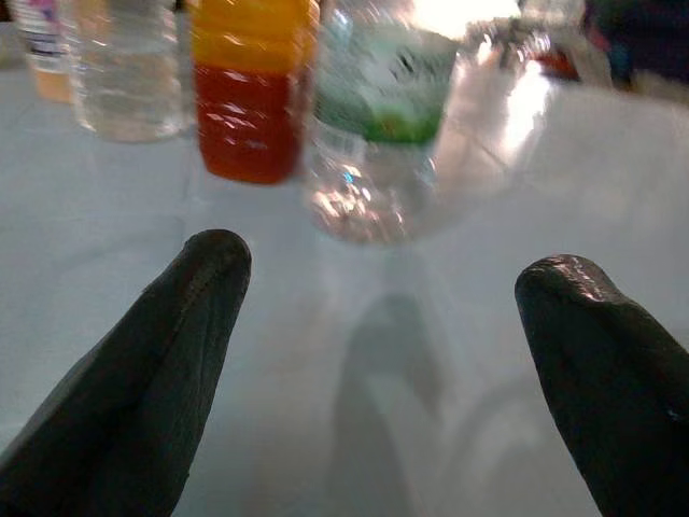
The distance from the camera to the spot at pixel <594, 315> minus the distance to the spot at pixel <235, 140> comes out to -15 cm.
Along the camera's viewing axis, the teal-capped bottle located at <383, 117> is 17 cm out.
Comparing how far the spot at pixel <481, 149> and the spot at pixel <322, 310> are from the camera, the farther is the spot at pixel <481, 149>.
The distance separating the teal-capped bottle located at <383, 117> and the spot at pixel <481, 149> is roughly 17 cm.
